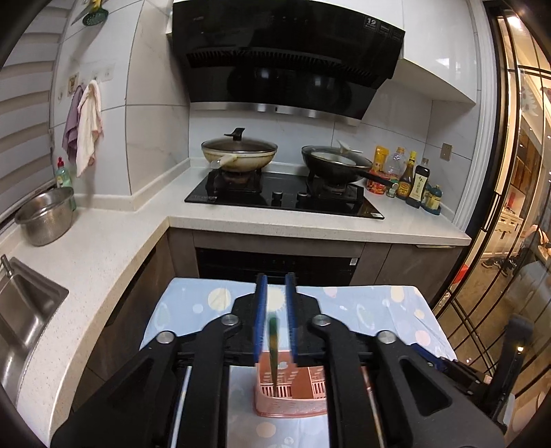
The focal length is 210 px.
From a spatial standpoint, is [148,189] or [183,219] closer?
[183,219]

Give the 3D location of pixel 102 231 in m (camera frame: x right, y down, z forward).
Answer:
(-0.521, 0.023, 0.479)

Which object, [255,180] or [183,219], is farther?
[255,180]

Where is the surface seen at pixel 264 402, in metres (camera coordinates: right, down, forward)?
(-0.012, 0.201, 0.176)

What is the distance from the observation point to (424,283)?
2.745 feet

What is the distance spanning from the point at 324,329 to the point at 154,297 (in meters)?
0.632

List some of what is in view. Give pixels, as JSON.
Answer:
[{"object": "pink slotted utensil holder", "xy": [293, 389]}, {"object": "steel colander", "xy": [47, 217]}, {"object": "yellow band", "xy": [273, 339]}, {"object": "sink", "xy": [24, 317]}]

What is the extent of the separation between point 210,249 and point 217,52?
761 mm

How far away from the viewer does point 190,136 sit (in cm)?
103.6

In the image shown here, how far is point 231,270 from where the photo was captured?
2.430ft

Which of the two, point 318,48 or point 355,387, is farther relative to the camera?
point 318,48

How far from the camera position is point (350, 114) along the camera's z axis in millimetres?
926

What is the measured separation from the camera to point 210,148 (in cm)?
75.1

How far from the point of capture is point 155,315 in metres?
0.359

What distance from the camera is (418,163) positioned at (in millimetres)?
1112

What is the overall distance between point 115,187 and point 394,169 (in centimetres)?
134.9

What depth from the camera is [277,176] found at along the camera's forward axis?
104.1 centimetres

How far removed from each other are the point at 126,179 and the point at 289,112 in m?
0.795
